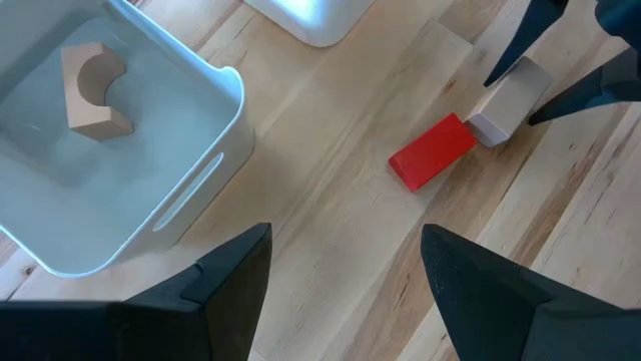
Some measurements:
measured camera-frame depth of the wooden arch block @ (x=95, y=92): 0.25 metres.
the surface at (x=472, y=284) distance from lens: 0.08 metres.
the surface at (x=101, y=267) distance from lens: 0.16 metres.
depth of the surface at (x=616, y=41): 0.28 metres.
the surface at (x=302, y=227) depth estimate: 0.25 metres.
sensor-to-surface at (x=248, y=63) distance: 0.27 metres.
